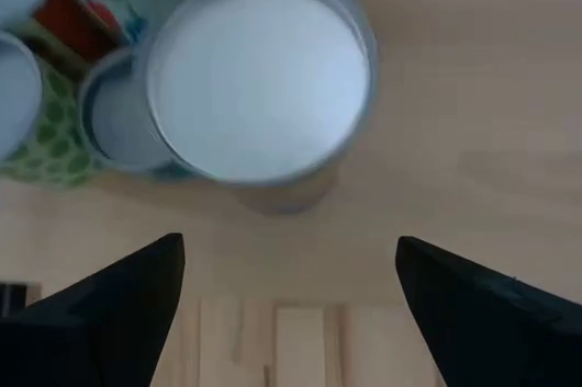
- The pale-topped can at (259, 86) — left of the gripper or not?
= Yes.
